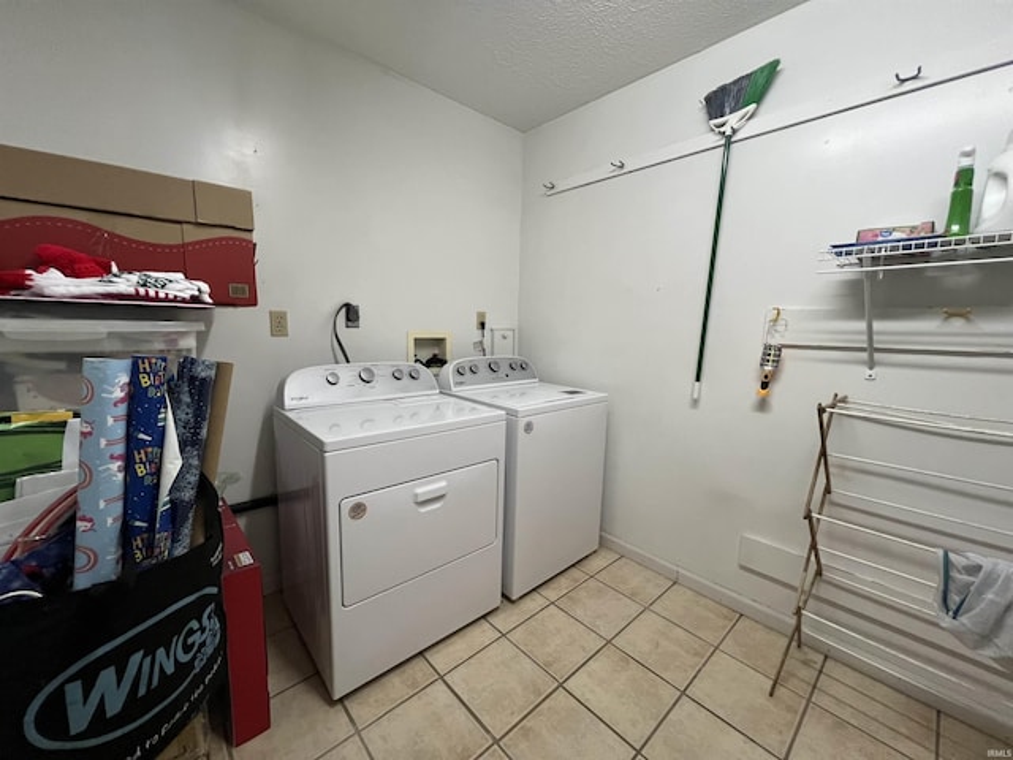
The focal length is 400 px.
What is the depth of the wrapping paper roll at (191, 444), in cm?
74.3
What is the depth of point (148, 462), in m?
0.62
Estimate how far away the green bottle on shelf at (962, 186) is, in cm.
108.8
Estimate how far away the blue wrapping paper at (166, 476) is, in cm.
64.5
